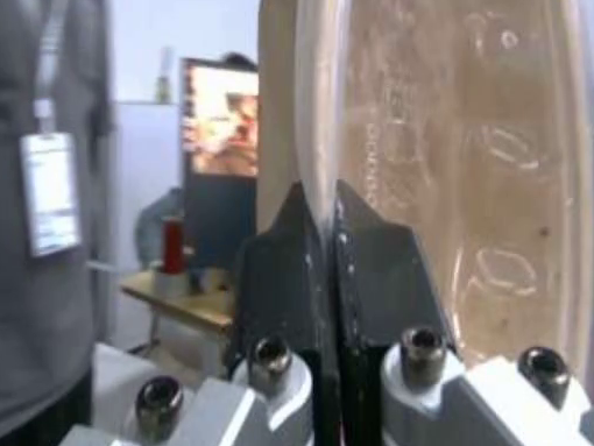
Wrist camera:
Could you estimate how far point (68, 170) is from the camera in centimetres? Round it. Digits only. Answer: 71
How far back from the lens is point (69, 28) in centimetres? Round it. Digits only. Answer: 71
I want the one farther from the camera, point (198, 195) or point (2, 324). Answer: point (198, 195)
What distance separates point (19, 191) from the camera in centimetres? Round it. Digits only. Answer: 67
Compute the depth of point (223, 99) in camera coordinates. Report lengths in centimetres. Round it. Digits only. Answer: 121
